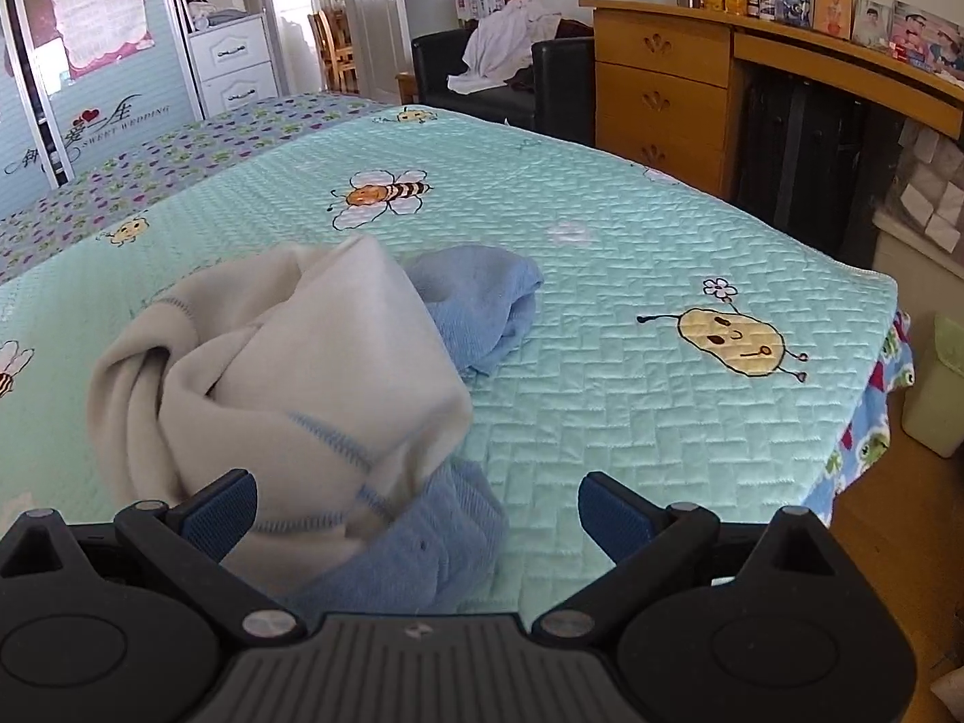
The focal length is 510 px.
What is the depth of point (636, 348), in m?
0.337
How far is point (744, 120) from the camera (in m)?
0.917
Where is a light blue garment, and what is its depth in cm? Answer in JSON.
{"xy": [478, 296], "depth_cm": 33.0}
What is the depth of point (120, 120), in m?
1.824
